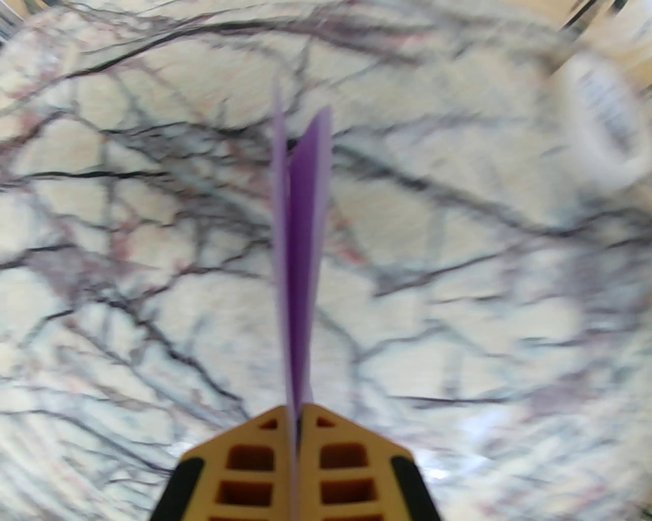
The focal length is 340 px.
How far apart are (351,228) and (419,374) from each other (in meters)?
0.100

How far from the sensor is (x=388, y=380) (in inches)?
7.44

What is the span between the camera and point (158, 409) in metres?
0.196

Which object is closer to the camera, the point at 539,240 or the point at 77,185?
the point at 539,240

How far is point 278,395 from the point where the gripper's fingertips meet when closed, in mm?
109

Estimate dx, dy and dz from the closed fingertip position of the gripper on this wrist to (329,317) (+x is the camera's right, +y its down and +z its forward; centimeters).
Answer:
(2.5, -0.7, 10.3)

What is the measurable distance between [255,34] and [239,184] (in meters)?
0.123

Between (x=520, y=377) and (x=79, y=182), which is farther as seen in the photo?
(x=79, y=182)

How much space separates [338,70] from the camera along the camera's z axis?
209mm

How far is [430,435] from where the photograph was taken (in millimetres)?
183

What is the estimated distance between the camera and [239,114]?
0.688 feet

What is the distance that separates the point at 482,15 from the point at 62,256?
0.405 m

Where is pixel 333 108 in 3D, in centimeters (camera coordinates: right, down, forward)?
(2.5, -9.2, 20.6)

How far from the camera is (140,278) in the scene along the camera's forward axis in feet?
0.670

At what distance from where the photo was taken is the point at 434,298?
0.192 m

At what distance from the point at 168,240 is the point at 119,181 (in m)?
0.060

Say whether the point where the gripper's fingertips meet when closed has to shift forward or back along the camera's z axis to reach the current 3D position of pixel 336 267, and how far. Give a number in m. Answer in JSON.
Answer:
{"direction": "forward", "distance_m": 0.106}

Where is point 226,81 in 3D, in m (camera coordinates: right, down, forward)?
(-0.048, -0.118, 0.213)

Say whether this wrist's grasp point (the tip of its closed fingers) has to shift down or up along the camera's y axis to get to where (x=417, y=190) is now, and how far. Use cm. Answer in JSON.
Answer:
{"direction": "up", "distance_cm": 8.3}

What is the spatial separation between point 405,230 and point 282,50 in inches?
5.99

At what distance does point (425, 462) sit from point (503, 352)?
0.296 feet

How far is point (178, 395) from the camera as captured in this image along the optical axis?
0.196 meters

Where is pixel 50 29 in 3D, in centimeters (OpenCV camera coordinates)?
(-28.5, -25.8, 24.0)

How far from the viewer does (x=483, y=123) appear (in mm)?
199

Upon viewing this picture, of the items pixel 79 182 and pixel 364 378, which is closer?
pixel 364 378
